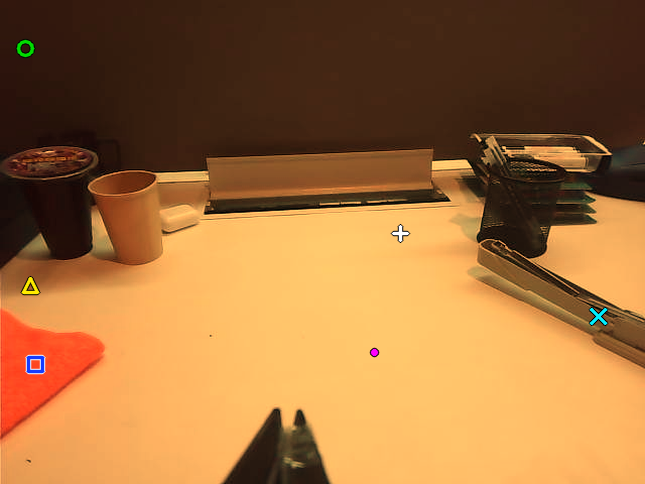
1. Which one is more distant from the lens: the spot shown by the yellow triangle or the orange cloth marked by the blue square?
The spot shown by the yellow triangle.
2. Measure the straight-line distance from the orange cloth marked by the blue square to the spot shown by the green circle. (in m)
0.490 metres.
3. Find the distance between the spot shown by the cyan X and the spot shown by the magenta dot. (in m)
0.206 metres.
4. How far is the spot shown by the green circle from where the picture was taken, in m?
0.632 metres.
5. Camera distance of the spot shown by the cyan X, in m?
0.417 metres.
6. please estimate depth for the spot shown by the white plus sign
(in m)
0.609 metres.
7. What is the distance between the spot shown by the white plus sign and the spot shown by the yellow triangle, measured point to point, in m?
0.437 metres.
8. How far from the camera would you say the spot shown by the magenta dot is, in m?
0.407 metres.
